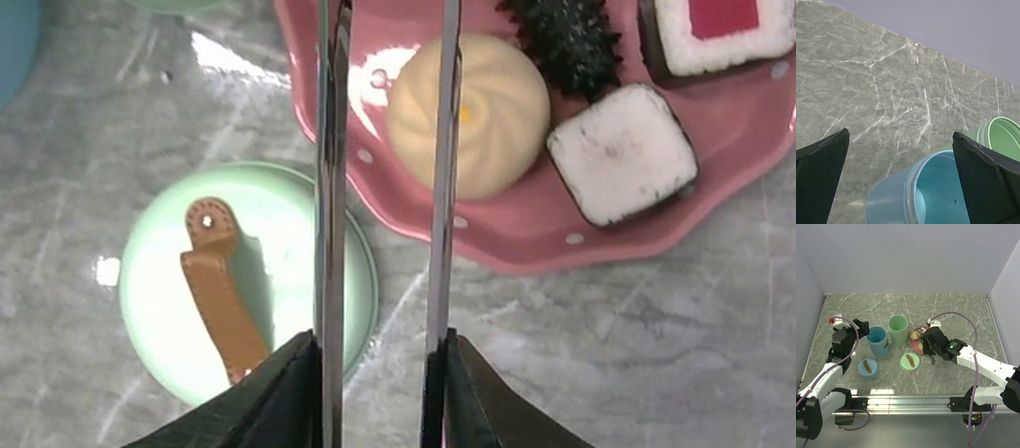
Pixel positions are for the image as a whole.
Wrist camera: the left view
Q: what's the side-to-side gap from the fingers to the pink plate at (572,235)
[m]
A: Right: 0.069 m.
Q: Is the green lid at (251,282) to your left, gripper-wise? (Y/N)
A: Y.
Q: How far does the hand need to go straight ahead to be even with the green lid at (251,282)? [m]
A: 0.076 m.
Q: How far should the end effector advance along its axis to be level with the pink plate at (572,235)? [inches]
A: 3.3 in.
